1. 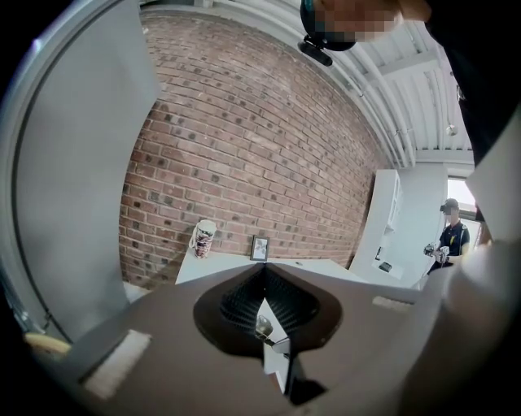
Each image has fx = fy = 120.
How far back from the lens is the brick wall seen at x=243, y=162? 63.3 centimeters
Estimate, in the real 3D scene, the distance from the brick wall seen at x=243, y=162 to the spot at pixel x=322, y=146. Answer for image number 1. 63.0 centimeters
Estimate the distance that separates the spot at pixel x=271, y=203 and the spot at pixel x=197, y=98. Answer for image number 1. 72.0 centimeters
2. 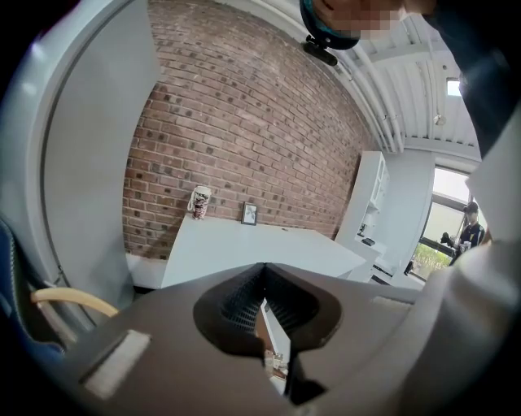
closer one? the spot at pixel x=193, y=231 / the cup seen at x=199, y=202 The spot at pixel x=193, y=231
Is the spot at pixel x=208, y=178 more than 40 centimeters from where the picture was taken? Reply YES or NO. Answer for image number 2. YES
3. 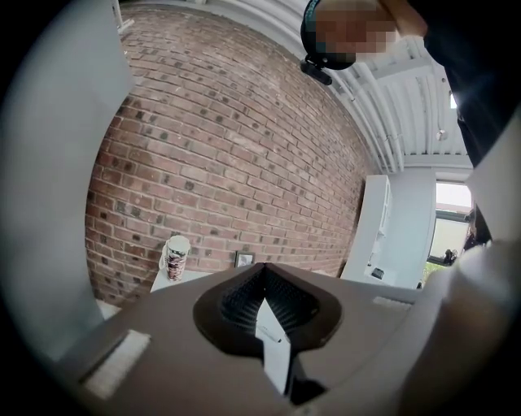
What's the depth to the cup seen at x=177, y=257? 37.7 centimeters
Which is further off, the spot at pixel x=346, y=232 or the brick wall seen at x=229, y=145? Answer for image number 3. The spot at pixel x=346, y=232
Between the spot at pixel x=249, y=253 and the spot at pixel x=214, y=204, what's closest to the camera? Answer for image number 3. The spot at pixel x=214, y=204
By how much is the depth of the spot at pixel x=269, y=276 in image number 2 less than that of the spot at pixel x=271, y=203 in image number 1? 63.9 centimeters
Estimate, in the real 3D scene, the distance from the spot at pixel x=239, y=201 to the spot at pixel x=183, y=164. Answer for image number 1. 34.4 centimeters
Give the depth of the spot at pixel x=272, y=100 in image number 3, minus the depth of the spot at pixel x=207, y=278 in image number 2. 51.8 centimeters
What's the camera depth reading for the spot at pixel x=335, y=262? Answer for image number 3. 116.8 centimeters
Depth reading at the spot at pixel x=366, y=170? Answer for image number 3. 132.9 centimeters
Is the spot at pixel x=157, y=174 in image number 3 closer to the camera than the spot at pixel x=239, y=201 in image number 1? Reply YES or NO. YES
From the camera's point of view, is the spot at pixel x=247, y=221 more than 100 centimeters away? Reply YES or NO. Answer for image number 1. NO
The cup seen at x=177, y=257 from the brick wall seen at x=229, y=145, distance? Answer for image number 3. 51.5 centimeters
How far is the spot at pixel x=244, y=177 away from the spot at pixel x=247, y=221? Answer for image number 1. 24.7 centimeters
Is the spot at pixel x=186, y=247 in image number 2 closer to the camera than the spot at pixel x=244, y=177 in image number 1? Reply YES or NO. YES
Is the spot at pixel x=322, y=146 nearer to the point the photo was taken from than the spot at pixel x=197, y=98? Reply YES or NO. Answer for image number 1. NO
